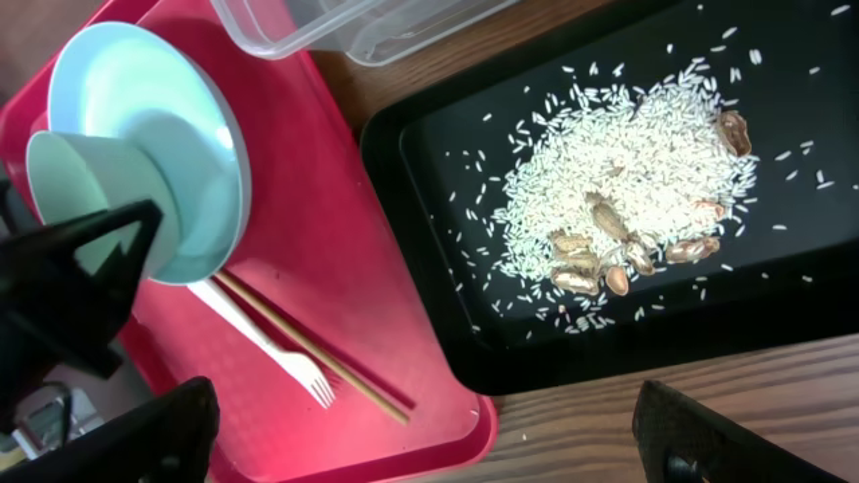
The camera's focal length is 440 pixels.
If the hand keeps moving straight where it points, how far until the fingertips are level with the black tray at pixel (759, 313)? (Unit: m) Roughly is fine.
Close to 0.13 meters.
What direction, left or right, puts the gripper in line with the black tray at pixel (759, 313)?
The answer is right.
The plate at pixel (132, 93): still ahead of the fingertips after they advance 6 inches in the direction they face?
yes
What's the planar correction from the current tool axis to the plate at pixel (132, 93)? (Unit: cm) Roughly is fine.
Shift 22 centimeters to the left and 4 centimeters up.
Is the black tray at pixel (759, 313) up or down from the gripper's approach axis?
It's down in the gripper's frame.
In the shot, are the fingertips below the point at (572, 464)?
No.
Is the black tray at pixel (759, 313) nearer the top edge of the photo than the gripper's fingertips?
Yes.
